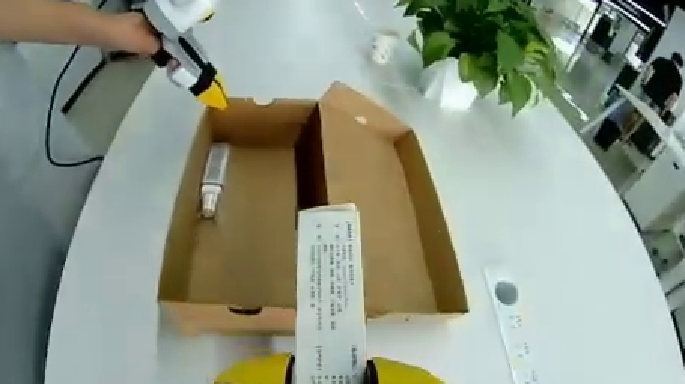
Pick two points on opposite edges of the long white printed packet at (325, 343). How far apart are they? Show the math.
Real size ≈ 2.6 cm
Endpoints: (295, 343), (365, 343)
Size in the image = 365 - 295 = 70 px
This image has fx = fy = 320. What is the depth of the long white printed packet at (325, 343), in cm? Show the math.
Depth = focal length × real size / size in the image = 320 × 2.6 / 70 = 11.9 cm
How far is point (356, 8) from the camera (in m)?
1.026
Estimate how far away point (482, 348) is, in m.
0.338
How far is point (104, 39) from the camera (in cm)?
26.5
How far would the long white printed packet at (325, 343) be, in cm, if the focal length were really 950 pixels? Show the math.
Depth = focal length × real size / size in the image = 950 × 2.6 / 70 = 35.3 cm
